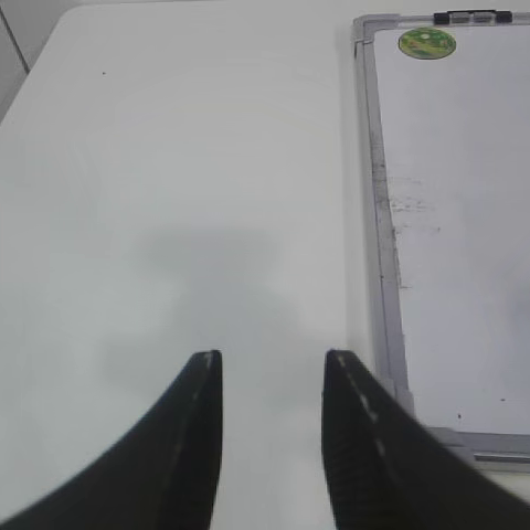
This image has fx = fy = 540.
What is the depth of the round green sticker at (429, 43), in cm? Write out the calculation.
True span ≈ 5.4 cm
Opposite edges: (399, 43), (455, 43)
Span in the image = 455 − 399 = 56 px
Distance = focal length × true span ÷ span in the image = 540 × 5.4 ÷ 56 = 52.1 cm
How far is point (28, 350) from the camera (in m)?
0.363
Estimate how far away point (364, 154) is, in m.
0.456
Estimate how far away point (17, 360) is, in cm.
35.9
